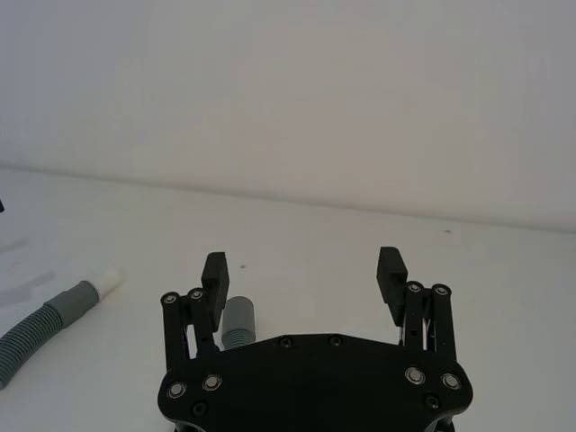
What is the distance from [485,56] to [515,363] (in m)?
0.286

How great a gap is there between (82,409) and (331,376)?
229mm

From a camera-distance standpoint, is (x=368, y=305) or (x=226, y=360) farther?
(x=368, y=305)

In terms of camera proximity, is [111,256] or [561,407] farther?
[111,256]

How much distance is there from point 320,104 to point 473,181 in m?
0.206

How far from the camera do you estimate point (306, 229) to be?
427 millimetres

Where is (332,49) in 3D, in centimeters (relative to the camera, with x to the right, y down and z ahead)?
(4.6, -17.7, 37.5)

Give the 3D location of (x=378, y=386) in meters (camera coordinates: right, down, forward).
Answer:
(0.025, 0.049, 0.100)

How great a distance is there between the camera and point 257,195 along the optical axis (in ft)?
1.650

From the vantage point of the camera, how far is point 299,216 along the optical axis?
0.454m

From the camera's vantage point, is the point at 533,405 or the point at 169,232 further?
the point at 169,232

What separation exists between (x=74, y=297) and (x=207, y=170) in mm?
244

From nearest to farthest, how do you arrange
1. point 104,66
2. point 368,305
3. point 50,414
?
point 50,414 → point 368,305 → point 104,66

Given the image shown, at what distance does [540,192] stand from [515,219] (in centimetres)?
4.3

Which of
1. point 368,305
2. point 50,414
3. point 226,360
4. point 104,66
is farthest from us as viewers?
point 104,66

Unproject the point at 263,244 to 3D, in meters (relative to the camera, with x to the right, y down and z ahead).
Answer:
(-0.030, 0.032, 0.400)

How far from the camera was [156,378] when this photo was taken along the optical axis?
26.4cm

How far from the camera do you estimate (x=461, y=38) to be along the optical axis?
34.5 cm

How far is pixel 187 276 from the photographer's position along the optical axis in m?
0.357

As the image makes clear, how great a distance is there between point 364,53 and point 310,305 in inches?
10.40

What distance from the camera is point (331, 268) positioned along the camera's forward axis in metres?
0.368

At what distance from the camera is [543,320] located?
1.029ft

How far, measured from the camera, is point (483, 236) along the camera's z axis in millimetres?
424
